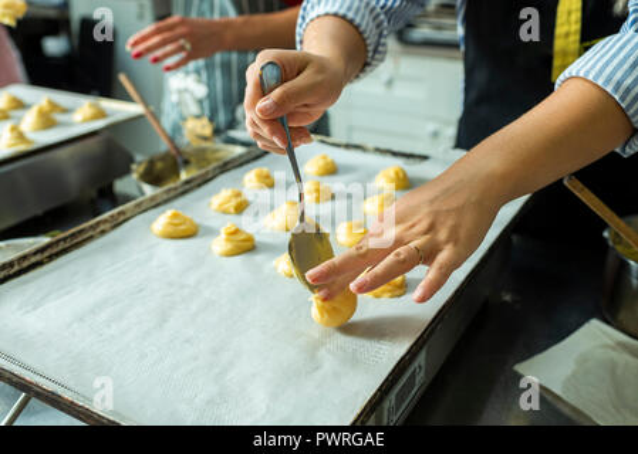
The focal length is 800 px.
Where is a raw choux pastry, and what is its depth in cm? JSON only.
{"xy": [174, 226], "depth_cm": 75.1}
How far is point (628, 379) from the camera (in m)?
0.63
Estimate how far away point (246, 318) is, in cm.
64.3
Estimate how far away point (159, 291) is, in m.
0.68
